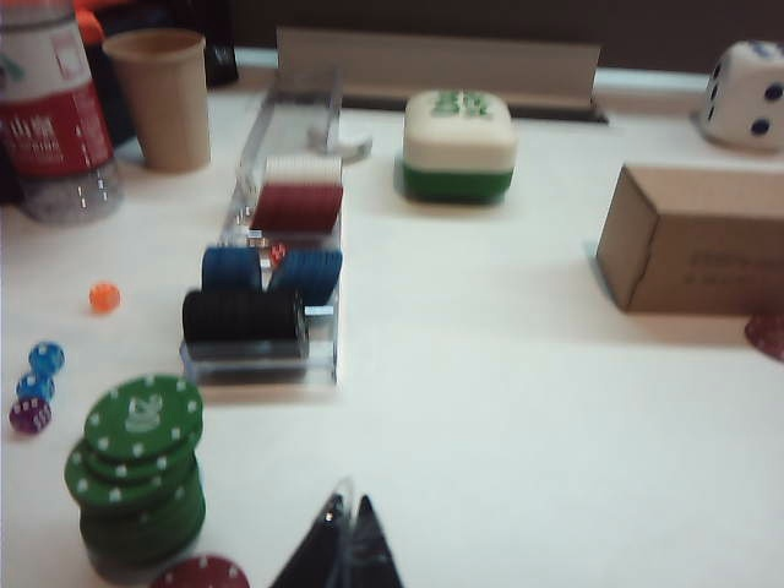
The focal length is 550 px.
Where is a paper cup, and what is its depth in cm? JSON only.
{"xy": [159, 92], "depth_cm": 41.8}
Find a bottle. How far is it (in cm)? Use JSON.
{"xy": [55, 118], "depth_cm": 35.0}
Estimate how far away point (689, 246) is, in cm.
31.3
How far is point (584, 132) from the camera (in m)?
0.573
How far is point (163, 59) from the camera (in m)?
0.404
